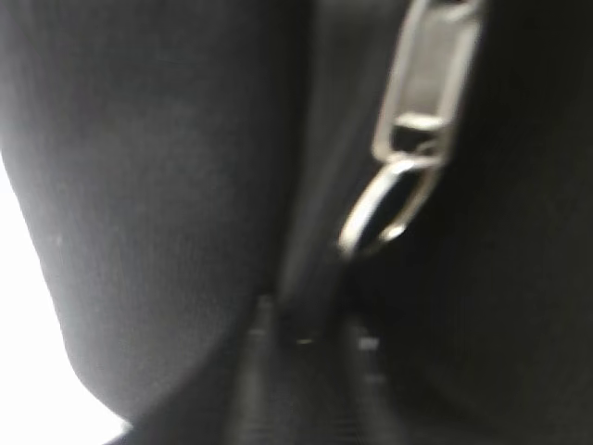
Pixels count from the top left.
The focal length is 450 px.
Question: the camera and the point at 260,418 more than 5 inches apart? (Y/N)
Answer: N.

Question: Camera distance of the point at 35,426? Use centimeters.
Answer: About 14.1 centimeters.

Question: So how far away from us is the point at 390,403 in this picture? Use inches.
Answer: About 2.8 inches.

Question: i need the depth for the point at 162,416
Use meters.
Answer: About 0.068 meters.

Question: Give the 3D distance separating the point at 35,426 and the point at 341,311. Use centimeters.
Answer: About 10.7 centimeters.

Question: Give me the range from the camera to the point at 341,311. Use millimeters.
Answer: About 104 millimeters.

